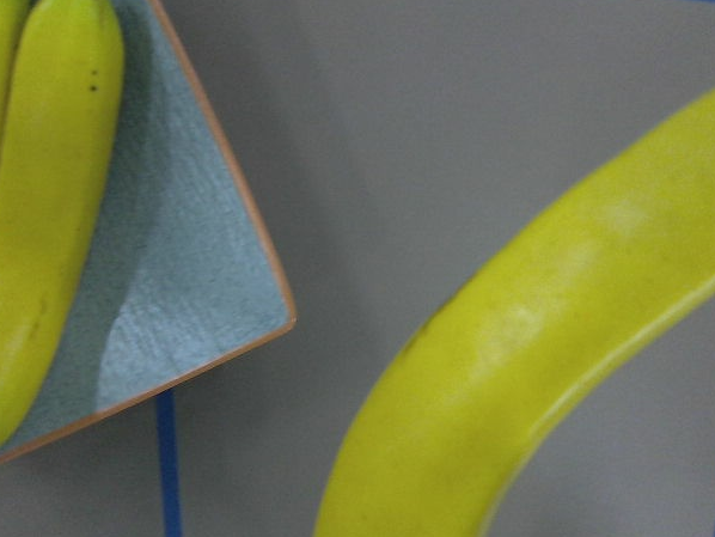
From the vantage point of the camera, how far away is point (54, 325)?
8.51 inches

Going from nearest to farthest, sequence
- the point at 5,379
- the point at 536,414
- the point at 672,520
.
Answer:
the point at 536,414 → the point at 5,379 → the point at 672,520

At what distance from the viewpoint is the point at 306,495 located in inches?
13.91

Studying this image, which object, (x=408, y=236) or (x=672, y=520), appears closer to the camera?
(x=408, y=236)

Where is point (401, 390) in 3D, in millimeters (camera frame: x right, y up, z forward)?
(8, -23, 103)

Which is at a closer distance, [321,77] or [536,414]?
[536,414]

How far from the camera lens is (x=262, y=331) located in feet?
0.811

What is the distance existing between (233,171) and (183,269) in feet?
0.155

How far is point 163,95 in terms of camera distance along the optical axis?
0.726 feet

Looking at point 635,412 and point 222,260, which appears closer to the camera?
point 222,260

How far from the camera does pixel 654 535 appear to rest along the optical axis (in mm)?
446

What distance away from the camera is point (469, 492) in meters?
0.097

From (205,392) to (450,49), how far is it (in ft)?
0.788

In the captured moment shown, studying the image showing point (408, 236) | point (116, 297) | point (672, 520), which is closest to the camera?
point (116, 297)

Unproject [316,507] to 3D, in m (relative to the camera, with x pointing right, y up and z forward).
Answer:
(-0.027, -0.155, 0.357)

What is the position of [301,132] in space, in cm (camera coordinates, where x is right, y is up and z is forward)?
(-3.0, 7.4, 30.1)

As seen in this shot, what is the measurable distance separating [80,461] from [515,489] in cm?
28.8

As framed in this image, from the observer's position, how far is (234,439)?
0.332m

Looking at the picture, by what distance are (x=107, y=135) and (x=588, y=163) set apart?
0.281m

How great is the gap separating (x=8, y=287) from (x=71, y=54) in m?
0.088

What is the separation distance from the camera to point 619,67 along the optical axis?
13.55 inches

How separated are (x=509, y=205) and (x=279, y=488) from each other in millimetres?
229

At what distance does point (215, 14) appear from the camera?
27.7 cm
